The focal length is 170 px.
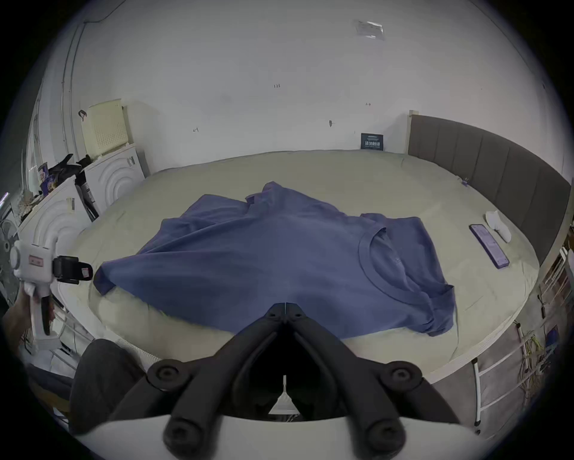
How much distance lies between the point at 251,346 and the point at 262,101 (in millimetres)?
1240

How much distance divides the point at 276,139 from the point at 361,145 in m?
0.60

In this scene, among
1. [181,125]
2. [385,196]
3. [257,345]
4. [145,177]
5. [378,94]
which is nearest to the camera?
[257,345]

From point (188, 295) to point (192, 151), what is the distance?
1310 millimetres

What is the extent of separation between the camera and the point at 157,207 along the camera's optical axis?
522 millimetres

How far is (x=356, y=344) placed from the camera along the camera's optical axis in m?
0.16

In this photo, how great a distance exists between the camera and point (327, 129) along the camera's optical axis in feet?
3.29

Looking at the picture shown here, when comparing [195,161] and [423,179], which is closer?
[423,179]

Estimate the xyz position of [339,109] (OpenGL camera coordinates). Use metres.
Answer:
(0.345, 0.801, -0.910)

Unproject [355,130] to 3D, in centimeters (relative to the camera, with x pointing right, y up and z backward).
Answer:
(46.9, 68.8, -98.6)

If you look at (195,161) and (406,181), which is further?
(195,161)

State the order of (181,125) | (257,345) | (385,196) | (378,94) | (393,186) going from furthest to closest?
(181,125)
(378,94)
(393,186)
(385,196)
(257,345)

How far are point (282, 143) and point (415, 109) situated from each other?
105.6 centimetres

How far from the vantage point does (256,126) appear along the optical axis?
3.321 feet

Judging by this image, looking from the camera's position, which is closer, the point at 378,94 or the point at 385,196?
the point at 385,196

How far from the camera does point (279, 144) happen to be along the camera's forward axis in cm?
108.0

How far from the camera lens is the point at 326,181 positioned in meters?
0.55

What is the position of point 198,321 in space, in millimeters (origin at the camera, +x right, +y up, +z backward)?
(-115, -119, -182)

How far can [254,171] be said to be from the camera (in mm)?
718

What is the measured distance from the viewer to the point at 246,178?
641mm

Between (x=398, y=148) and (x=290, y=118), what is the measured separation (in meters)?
0.83

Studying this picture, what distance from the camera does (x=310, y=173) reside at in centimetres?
62.4

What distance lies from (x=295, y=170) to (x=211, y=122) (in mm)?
849
